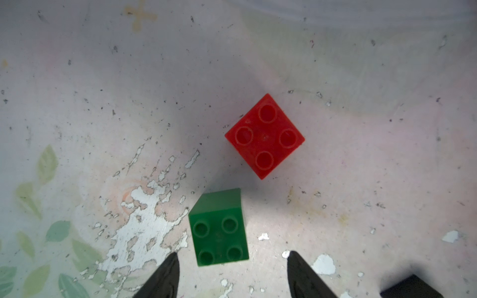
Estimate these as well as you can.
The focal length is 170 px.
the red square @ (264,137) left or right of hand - Right
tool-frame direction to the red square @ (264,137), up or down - Up
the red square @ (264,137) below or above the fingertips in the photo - Above
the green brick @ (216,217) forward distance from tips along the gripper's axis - 10 mm
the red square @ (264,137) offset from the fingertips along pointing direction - 25 mm
